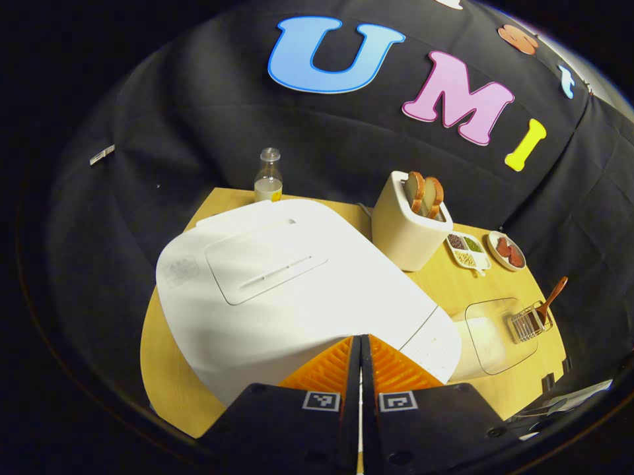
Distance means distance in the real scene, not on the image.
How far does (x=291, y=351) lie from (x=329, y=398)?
0.08m

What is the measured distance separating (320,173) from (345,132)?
15.8 centimetres

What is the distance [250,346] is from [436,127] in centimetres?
68.4

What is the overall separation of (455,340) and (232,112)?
66.0cm

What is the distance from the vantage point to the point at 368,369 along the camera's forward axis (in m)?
0.09

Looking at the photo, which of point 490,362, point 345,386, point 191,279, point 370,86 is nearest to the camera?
point 345,386

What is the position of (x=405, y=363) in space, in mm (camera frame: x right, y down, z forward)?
(45, 80, 89)

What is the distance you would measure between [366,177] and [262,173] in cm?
34.5

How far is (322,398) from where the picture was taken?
0.06 meters

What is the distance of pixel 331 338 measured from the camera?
142 mm

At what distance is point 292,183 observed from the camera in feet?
2.03

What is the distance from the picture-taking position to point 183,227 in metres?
0.72

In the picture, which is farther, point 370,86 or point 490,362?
point 370,86

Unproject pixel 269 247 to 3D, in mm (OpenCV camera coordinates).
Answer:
(-48, 10, 204)

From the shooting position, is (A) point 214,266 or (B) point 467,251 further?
(B) point 467,251

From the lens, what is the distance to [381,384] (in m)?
0.07

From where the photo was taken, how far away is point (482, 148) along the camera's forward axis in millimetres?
490

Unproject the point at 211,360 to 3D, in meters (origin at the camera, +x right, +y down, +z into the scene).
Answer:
(-0.085, 0.101, 0.118)

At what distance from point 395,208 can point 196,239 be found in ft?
1.14

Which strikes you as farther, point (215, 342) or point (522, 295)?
point (522, 295)

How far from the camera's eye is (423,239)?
1.197 ft

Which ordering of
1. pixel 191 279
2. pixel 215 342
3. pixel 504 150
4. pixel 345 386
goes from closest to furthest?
pixel 345 386 → pixel 215 342 → pixel 191 279 → pixel 504 150

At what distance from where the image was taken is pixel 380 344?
11.7cm
